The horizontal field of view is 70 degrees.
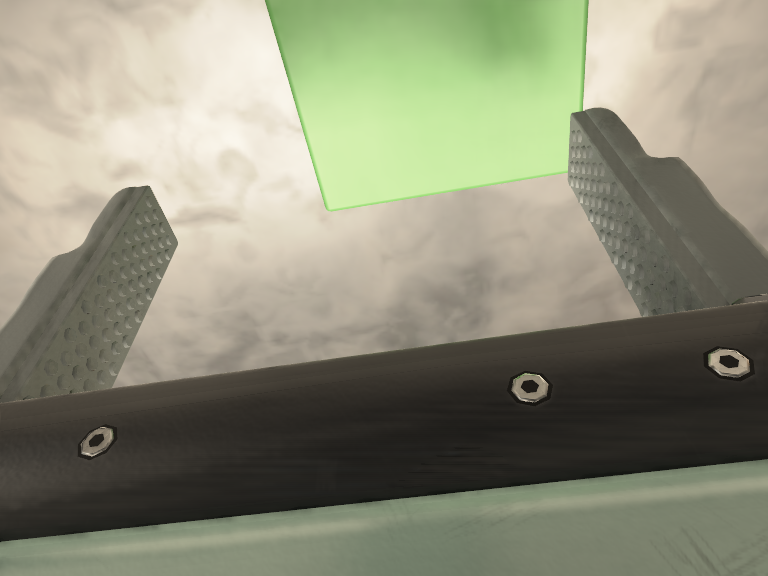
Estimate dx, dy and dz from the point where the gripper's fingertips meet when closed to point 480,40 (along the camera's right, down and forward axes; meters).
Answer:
(0.035, -0.044, 0.011)

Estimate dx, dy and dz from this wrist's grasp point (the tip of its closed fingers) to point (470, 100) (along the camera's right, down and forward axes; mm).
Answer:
(34, -30, 23)

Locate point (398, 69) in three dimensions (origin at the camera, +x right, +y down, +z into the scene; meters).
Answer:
(0.004, -0.066, 0.166)

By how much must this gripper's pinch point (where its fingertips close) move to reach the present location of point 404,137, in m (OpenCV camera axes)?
(0.013, -0.020, 0.031)

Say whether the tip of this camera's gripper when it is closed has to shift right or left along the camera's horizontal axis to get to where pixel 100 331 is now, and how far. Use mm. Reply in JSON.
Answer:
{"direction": "left", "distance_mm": 54}

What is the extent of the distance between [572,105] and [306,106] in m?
0.084

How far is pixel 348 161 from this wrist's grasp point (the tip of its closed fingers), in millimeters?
39

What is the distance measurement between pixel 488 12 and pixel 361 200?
0.072m

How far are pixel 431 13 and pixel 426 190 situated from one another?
5.7 centimetres

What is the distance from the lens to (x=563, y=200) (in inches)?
11.87

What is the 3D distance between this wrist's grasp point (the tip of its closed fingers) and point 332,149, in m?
0.038

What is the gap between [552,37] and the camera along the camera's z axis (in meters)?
0.161

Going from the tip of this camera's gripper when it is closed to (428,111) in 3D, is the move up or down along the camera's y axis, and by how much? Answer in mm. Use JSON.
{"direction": "up", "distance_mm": 27}

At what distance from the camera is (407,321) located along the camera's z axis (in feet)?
1.176

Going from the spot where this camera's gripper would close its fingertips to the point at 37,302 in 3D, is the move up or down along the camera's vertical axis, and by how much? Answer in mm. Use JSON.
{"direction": "down", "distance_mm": 32}

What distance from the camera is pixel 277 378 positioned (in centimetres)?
6.8

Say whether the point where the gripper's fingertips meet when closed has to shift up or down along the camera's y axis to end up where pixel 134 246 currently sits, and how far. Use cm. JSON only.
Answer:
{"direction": "down", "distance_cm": 1.8}

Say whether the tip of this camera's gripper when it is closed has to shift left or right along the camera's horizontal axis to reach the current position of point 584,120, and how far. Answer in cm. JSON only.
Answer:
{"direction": "right", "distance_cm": 5.5}

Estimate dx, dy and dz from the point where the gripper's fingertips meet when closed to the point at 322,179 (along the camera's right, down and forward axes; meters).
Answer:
(-0.014, -0.009, 0.040)

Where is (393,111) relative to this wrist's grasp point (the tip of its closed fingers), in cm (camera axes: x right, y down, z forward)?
(1.0, -2.7, 2.5)
